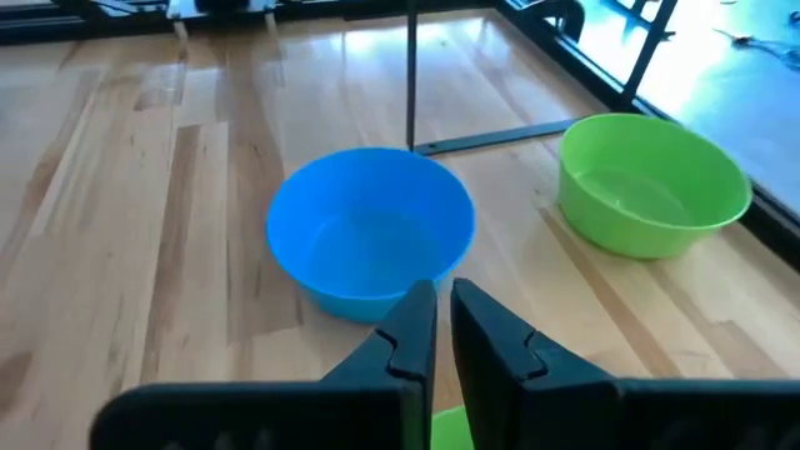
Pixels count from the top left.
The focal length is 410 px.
(1) To drop the green bowl located at (654, 188) out of the shot soonest, which way should the camera pan, right or left?
Solution: Left.
(2) Would a gripper entering from the right border of the photo reach the green bowl located at (654, 188) sooner than one entering from the left border?
Solution: Yes.
